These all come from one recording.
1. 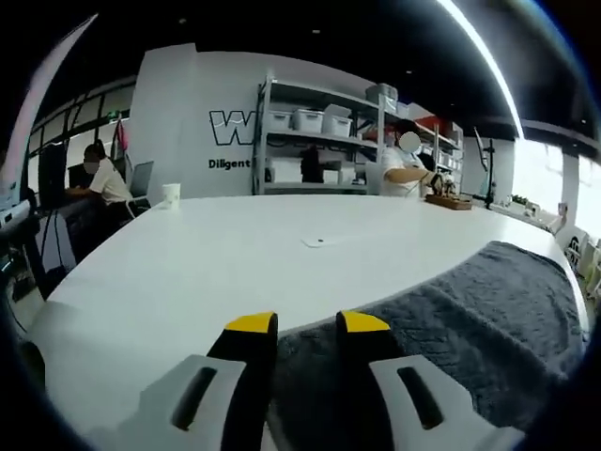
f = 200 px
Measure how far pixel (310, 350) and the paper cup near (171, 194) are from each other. 66 cm
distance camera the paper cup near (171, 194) 57 cm
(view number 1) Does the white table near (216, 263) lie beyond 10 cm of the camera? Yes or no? yes
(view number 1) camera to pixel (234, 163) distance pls 233 cm
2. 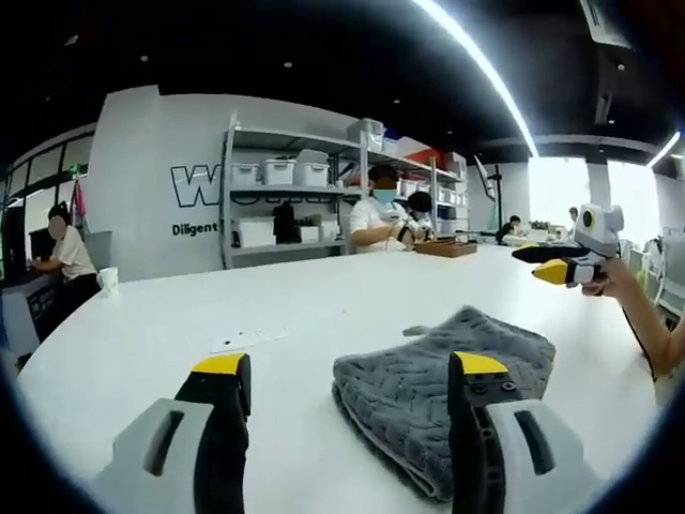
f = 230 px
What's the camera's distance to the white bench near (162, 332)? 29 cm
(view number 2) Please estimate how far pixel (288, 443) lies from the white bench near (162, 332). 32 cm
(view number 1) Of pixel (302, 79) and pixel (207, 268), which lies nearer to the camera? pixel (207, 268)
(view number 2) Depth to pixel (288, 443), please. 14 cm
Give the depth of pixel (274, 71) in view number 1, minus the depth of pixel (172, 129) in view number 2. 48 cm
